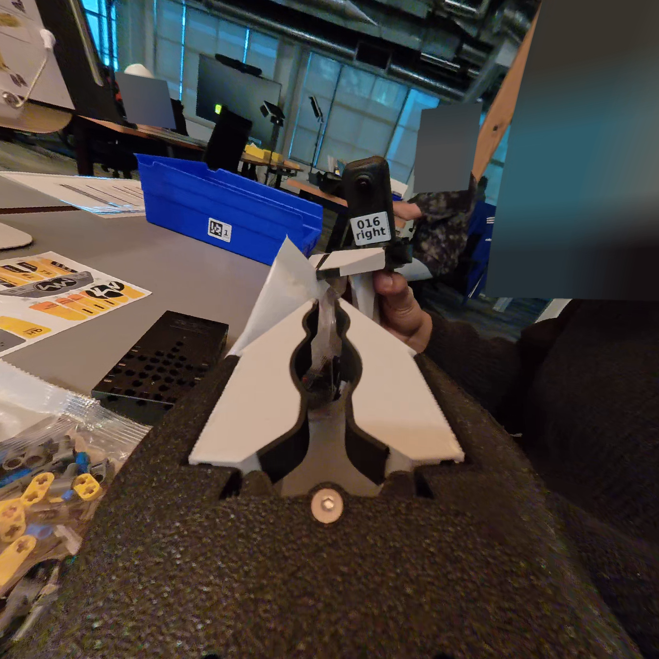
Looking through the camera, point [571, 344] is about 25.9 cm away.
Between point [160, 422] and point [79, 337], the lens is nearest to point [160, 422].
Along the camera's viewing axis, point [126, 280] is 31.7 cm out.
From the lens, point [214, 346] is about 23.4 cm away.
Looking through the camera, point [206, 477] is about 6.0 cm away.
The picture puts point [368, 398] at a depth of 7.9 cm.
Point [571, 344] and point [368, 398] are 28.1 cm apart.
